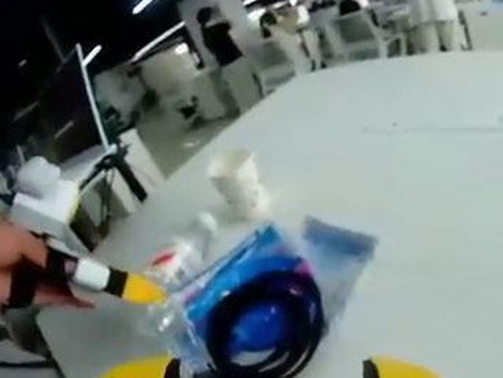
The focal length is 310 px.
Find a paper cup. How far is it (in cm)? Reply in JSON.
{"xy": [241, 181], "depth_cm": 38.8}
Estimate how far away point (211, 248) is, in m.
0.409
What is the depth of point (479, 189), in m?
0.288
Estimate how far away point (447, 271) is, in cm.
23.3
